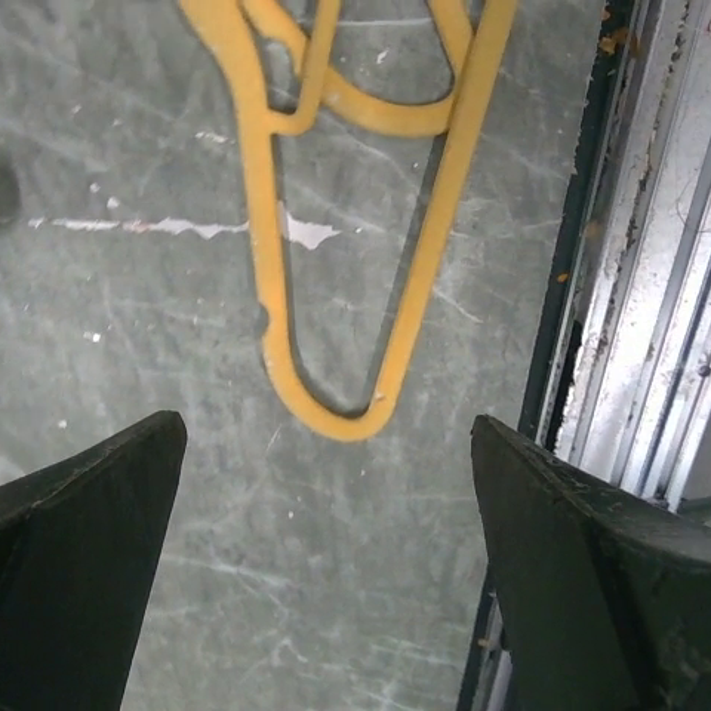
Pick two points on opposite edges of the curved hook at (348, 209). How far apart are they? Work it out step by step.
Actual size ≈ 16.0 cm
Edges: (348, 85), (348, 440)
Size in pixels = 440 − 85 = 355 px
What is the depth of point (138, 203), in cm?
23.4
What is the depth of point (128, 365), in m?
0.261
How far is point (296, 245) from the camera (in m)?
0.250
